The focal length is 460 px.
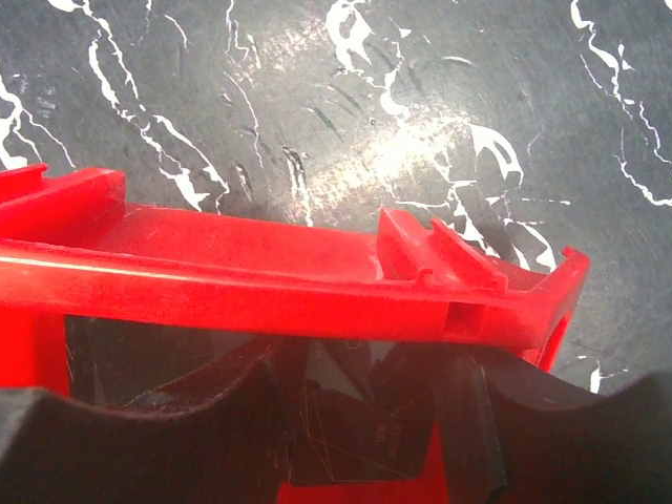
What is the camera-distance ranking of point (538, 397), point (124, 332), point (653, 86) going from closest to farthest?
point (538, 397) < point (653, 86) < point (124, 332)

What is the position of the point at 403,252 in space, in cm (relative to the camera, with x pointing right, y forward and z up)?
(1.9, 12.7, 0.0)

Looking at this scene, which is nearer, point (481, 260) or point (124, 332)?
point (481, 260)

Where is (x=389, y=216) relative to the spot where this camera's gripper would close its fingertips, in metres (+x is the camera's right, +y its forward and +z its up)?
(0.007, 0.007, 0.033)

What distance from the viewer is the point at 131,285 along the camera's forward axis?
8.4 centimetres

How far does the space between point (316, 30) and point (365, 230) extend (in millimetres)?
83

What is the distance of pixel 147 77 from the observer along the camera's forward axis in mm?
197

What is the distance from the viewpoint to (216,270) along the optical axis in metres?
0.088

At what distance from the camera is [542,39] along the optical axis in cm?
17.2

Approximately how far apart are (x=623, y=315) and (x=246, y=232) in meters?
0.150

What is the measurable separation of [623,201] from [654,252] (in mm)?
24

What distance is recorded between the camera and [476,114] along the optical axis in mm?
178

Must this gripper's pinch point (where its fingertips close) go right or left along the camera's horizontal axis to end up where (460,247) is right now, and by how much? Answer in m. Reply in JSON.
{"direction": "right", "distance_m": 0.022}

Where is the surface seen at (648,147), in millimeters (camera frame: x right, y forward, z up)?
(123, 168, 41)

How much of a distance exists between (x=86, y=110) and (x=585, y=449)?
0.720 feet

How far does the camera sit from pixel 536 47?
6.79 inches

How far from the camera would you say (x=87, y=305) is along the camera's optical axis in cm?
8.4

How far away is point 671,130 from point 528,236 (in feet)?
0.225

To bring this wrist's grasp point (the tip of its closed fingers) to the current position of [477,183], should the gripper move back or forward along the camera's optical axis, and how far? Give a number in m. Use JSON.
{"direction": "forward", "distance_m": 0.030}

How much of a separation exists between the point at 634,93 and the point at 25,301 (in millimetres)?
203

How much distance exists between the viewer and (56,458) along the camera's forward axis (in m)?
0.039

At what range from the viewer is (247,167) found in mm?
193

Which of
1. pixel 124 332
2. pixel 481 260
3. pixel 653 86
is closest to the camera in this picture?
pixel 481 260

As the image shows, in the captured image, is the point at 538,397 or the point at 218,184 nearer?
the point at 538,397

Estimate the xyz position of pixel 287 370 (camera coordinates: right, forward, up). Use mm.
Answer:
(-12, 114, -29)

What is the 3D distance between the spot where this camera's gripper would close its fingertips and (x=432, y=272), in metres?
0.048
